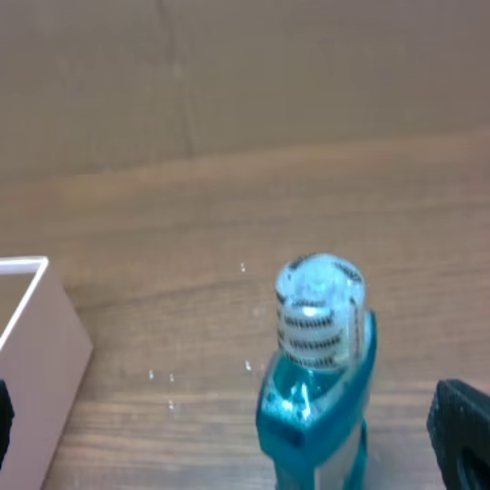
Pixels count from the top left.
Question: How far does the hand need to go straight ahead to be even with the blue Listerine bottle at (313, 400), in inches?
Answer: about 2.0in

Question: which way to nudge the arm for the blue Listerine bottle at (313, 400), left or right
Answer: right

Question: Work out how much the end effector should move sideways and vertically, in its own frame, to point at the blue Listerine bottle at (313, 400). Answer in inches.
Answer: 1.4in to the right and 1.9in down

